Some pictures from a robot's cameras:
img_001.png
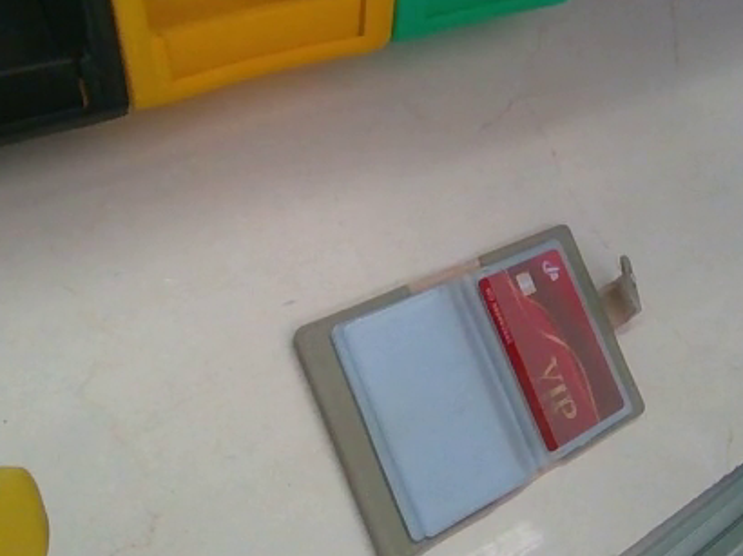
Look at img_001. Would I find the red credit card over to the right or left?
right
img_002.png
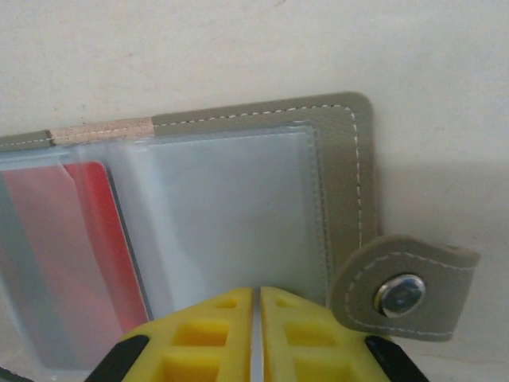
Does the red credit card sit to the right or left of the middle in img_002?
left
